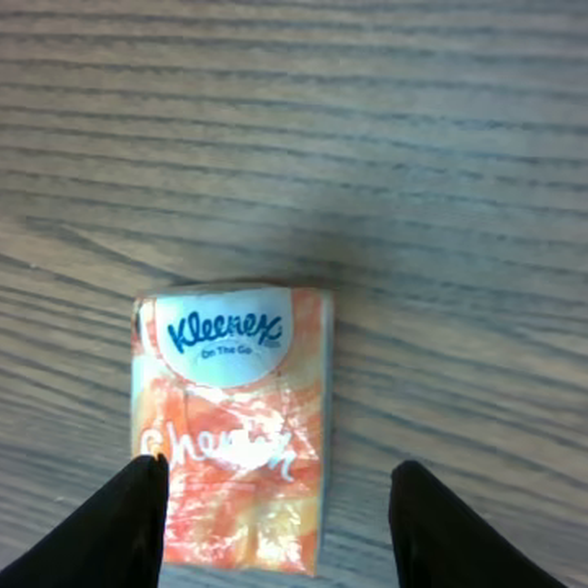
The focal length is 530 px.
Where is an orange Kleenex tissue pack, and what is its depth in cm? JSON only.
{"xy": [231, 342], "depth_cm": 13.3}
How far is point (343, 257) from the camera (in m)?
0.159
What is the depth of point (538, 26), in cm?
15.1
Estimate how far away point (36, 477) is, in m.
0.171
